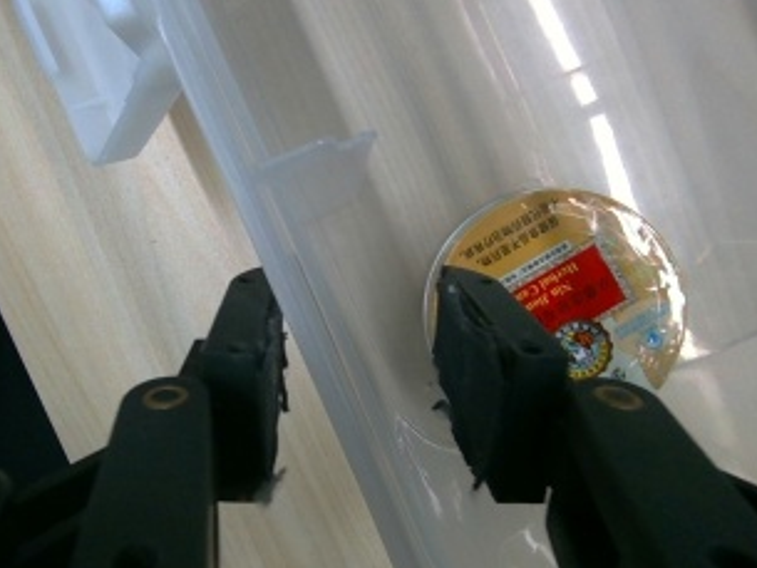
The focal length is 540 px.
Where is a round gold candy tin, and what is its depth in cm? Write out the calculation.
Position in the image: (557, 241)
Endpoints: (444, 249), (684, 311)
Size in the image = sqrt((684 - 444)^2 + (311 - 249)^2) = 248 px
Physical size ≈ 6.7 cm
Depth = focal length * physical size / size in the image = 540 * 6.7 / 248 = 14.6 cm
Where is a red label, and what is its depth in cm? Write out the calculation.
Position in the image: (572, 293)
Endpoints: (555, 268), (583, 318)
Size in the image = sqrt((583 - 555)^2 + (318 - 268)^2) = 57 px
Physical size ≈ 1.6 cm
Depth = focal length * physical size / size in the image = 540 * 1.6 / 57 = 15.2 cm
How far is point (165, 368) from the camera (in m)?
0.18
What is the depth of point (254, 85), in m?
0.17
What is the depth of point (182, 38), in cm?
8.0
